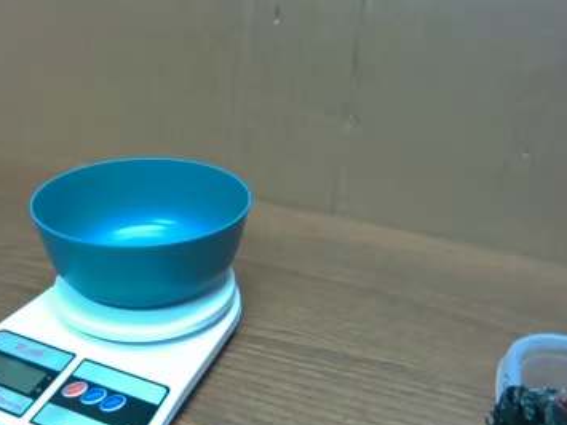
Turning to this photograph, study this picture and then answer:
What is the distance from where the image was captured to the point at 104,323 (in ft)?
1.15

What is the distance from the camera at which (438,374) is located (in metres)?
0.39

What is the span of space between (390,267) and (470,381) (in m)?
0.17

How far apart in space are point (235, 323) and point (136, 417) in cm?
11.6

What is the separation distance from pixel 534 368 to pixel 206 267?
214 millimetres

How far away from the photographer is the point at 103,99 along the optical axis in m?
0.72

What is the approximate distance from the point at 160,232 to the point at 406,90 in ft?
1.03

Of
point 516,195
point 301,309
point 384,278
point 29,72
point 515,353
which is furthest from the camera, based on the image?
point 29,72

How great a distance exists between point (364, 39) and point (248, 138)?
185mm

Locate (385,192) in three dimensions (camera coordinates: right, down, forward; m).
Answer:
(0.120, -0.023, 0.629)

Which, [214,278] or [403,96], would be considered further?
[403,96]

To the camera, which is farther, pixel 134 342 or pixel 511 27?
pixel 511 27

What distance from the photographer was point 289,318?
17.34 inches

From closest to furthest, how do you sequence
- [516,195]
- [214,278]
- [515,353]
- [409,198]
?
1. [515,353]
2. [214,278]
3. [516,195]
4. [409,198]

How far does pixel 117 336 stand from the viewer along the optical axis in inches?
13.67

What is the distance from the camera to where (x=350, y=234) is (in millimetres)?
607

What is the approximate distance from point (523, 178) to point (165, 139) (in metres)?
0.44

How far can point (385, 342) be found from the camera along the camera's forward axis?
423mm

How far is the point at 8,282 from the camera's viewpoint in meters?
0.45

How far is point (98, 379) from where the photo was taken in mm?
324

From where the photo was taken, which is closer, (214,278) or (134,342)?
(134,342)

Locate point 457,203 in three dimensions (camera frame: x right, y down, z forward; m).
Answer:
(0.196, -0.010, 0.606)

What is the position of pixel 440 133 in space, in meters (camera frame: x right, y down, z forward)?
(0.171, -0.087, 0.586)
